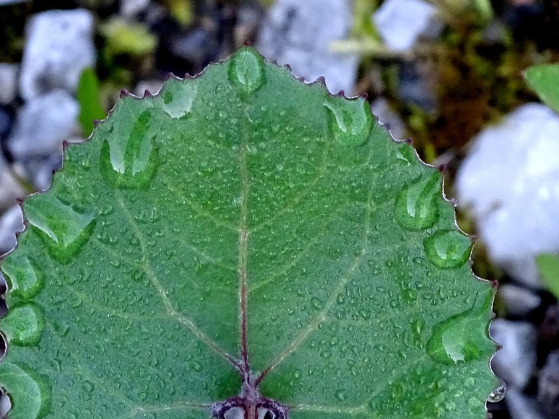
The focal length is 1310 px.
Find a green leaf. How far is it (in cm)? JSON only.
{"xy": [245, 316], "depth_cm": 15.6}
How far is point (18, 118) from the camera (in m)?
0.217
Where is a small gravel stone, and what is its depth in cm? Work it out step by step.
Pixel: (532, 192)
Opposite edges: (514, 112), (538, 286)
Span in the image = √((538 − 514)² + (286 − 112)²) = 176 px
True span ≈ 2.7 cm
Distance = focal length × true span / span in the image = 1310 × 2.7 / 176 = 20.1 cm
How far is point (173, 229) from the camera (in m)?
0.153
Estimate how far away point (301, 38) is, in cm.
21.6
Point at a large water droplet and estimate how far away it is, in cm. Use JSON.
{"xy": [134, 153], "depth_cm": 15.1}
